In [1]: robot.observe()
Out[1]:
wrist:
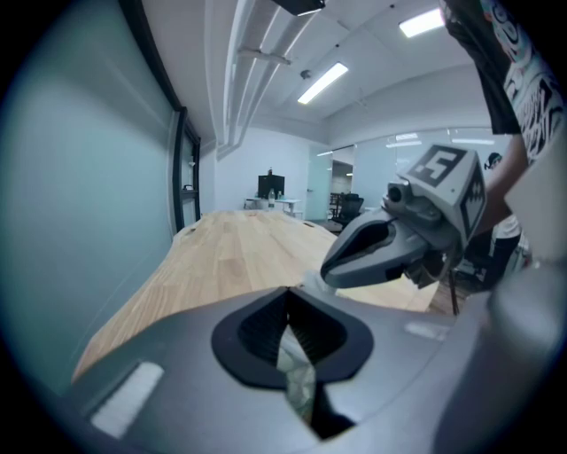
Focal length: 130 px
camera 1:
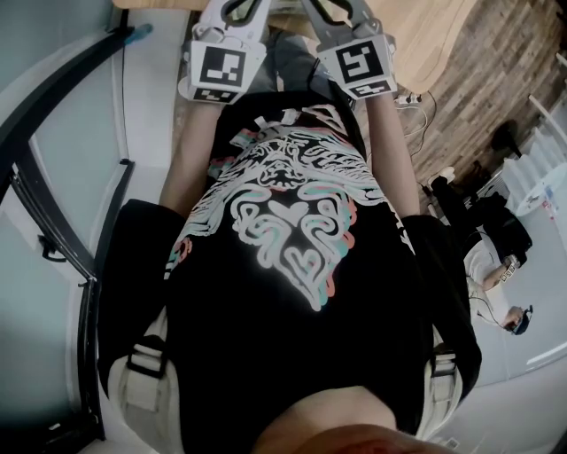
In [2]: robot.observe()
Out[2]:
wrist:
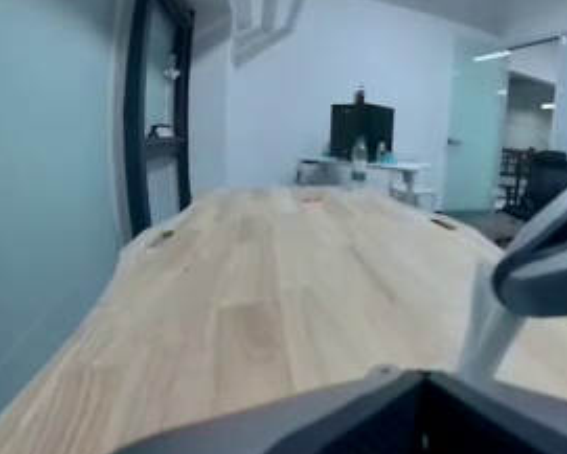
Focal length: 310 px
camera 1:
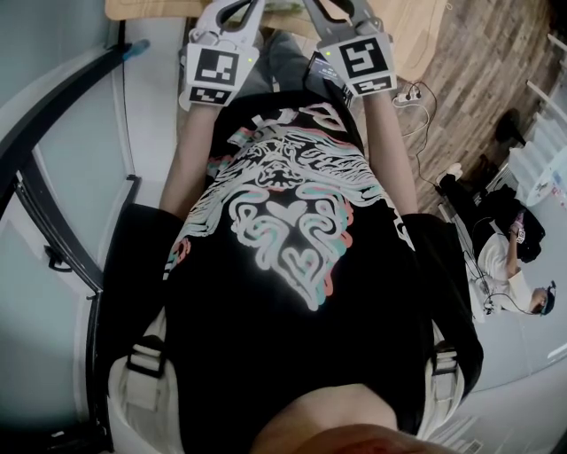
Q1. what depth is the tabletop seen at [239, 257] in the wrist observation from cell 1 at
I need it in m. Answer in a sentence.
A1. I'd say 0.40 metres.

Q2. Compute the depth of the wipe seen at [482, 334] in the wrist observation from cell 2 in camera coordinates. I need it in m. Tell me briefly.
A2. Approximately 0.13 metres.

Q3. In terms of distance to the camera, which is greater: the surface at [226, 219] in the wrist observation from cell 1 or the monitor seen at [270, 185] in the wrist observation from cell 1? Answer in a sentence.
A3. The farther one is the monitor seen at [270, 185] in the wrist observation from cell 1.

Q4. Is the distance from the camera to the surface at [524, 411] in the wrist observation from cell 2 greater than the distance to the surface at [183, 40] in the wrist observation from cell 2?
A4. Nope

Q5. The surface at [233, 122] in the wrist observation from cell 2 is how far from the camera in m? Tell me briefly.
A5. 3.28 metres from the camera.

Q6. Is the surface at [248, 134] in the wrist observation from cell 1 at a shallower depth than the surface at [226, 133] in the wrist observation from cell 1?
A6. Nope

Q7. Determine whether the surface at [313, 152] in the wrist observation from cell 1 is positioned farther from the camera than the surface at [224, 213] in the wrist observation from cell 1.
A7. Yep

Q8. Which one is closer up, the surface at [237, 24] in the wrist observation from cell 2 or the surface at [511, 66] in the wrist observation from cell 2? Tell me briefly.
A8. The surface at [237, 24] in the wrist observation from cell 2.

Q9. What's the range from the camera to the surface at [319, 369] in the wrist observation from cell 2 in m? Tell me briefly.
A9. Depth: 0.29 metres.

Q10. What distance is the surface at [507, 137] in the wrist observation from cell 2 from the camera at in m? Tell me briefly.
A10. 3.53 metres, roughly.

